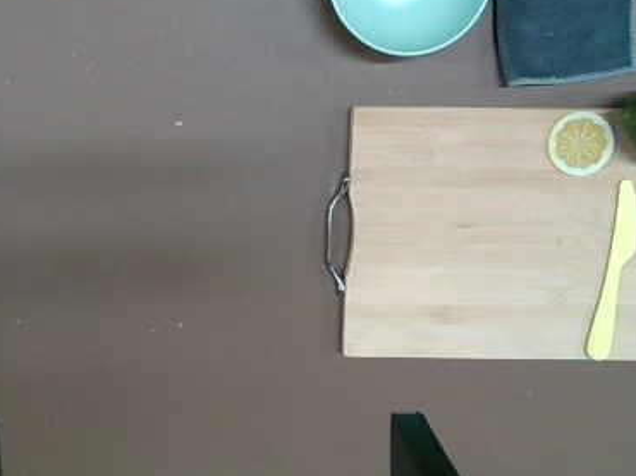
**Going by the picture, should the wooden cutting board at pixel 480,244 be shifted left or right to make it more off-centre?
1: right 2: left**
1

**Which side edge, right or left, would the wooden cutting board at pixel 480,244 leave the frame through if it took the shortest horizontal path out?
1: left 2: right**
2

